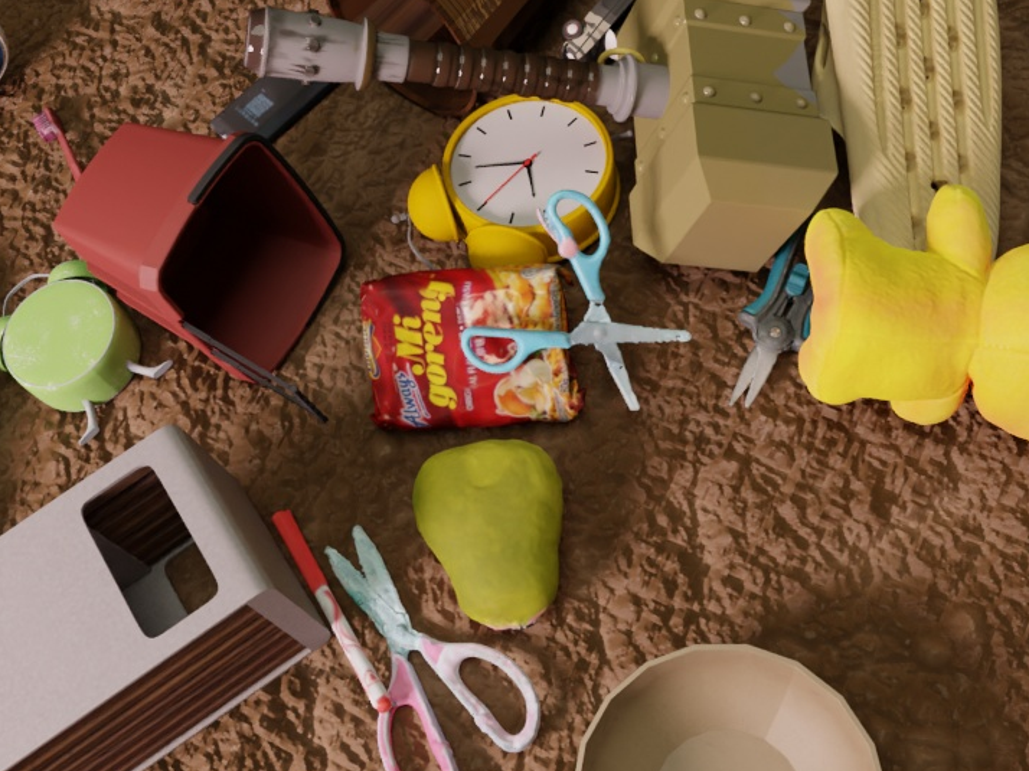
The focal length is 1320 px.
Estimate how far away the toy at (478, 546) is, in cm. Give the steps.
Edge pixels: (492, 439), (492, 629)
True size across the line of sight ≈ 10.8 cm
Size in pixels = 629 - 439 = 190 px
Depth = focal length × true size / size in pixels = 1320 × 10.8 / 190 = 75.0 cm
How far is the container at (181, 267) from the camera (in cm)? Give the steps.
Edge pixels: (35, 117), (322, 420)
True size across the line of sight ≈ 25.5 cm
Size in pixels = √((322 - 35)² + (420 - 117)²) = 417 px
Depth = focal length × true size / size in pixels = 1320 × 25.5 / 417 = 80.7 cm
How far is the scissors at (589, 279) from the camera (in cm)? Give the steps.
Edge pixels: (589, 197), (477, 368)
True size across the line of sight ≈ 11.7 cm
Size in pixels = √((589 - 477)² + (368 - 197)²) = 204 px
Depth = focal length × true size / size in pixels = 1320 × 11.7 / 204 = 75.7 cm
